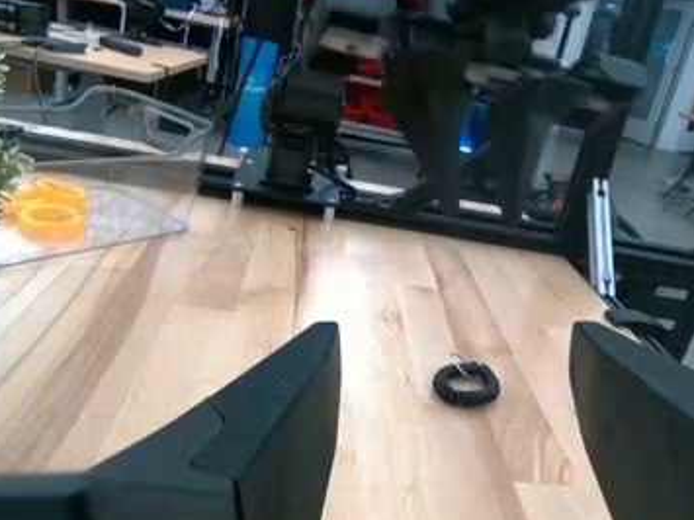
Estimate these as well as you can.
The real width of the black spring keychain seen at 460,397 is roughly 4.5 centimeters.
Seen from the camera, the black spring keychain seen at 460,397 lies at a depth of 44.6 centimeters.
